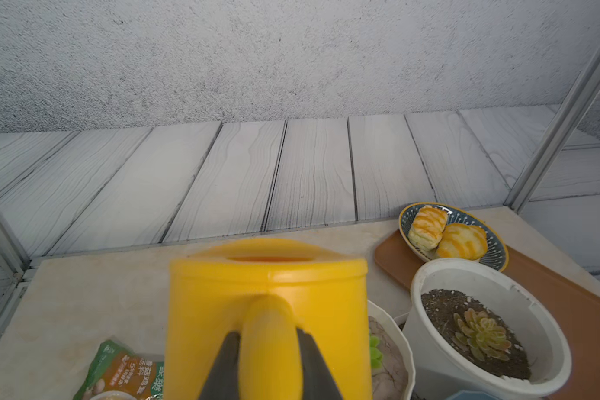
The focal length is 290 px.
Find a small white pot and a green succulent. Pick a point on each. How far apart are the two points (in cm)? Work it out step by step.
Small white pot: pixel (447, 373), depth ≈ 33.9 cm
Green succulent: pixel (482, 337), depth ≈ 36.9 cm
Offset in the image plane ≈ 6.7 cm
Depth offset = 36.9 - 33.9 = 3.0 cm
Total distance = sqrt(offset in the image plane^2 + depth offset^2) = sqrt(6.7^2 + 3.0^2) = 7.3 cm
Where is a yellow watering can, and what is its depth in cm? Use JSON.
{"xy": [268, 355], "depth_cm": 6.3}
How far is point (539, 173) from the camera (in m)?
0.689
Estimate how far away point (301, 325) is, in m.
0.082
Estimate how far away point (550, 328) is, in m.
0.352
